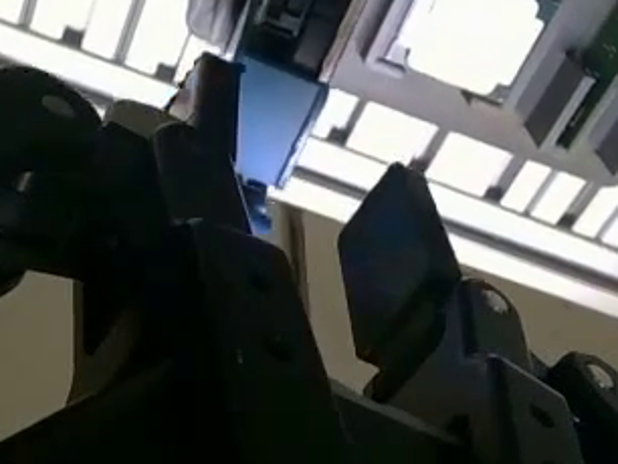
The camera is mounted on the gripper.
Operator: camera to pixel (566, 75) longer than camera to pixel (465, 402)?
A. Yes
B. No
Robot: A
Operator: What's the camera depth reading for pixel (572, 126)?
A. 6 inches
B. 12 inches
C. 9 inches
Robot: B
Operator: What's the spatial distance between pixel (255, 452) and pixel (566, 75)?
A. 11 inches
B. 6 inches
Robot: A
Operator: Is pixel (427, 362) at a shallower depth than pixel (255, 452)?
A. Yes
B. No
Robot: B
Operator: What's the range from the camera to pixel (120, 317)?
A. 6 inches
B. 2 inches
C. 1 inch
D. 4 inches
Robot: D
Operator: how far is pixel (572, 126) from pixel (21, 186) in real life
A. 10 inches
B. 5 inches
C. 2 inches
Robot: A
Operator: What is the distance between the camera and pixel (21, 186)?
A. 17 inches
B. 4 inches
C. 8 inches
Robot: B
